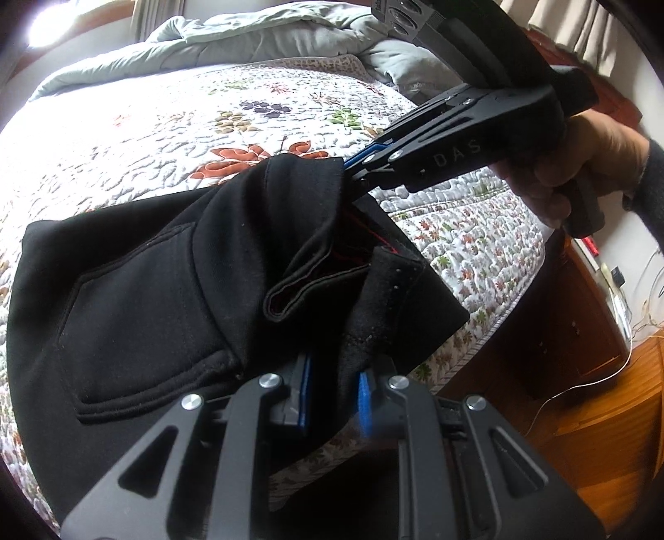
Relative to the camera, the pants at x=166, y=291 sits at a depth of 102 mm.
The camera sees pixel x=461, y=207 at a depth of 317 mm.
From where the picture was taken, pixel x=270, y=429 is about 63 mm away.
Depth comparison of pixel x=273, y=58 and pixel x=211, y=115: the farther is pixel x=273, y=58.
Straight-line distance, the pants at x=166, y=291 to pixel x=471, y=152: 143 mm.
Relative to the camera, pixel x=221, y=91 sits at a depth of 377 mm.
Depth-wise, of pixel x=244, y=217 and pixel x=471, y=152, the nearer is pixel x=471, y=152.
